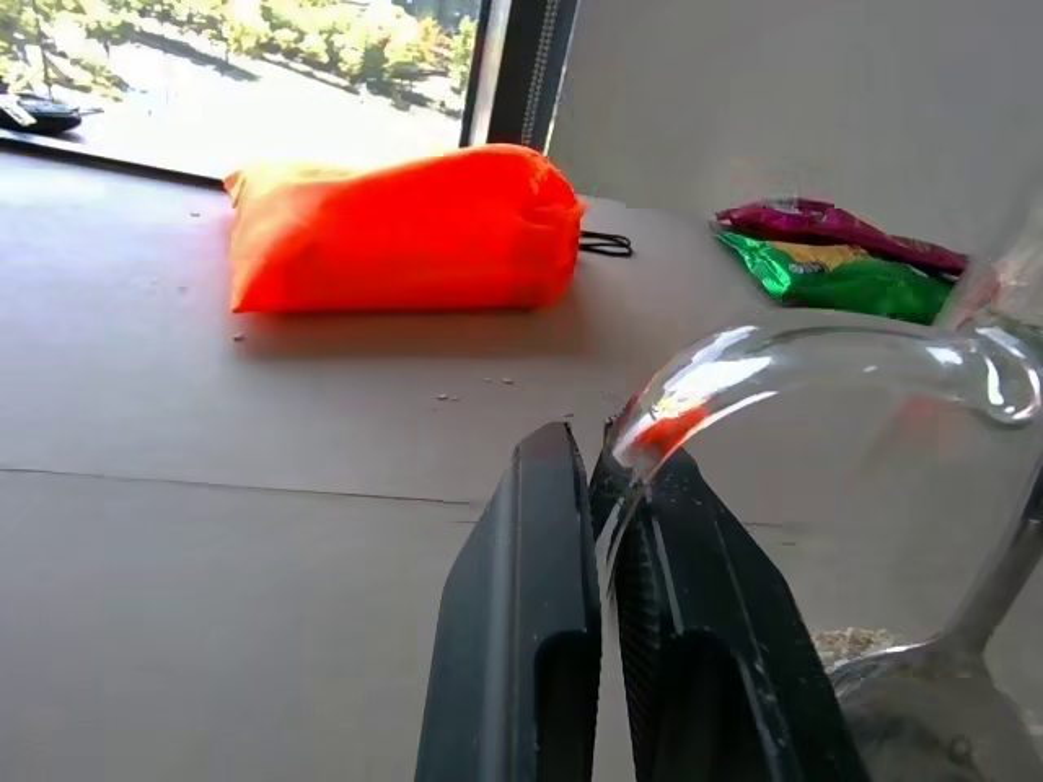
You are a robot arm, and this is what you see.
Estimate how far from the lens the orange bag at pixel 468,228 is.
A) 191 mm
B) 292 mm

B) 292 mm

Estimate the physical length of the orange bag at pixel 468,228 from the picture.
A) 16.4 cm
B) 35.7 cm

A) 16.4 cm

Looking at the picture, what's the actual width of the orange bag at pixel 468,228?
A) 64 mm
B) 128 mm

A) 64 mm

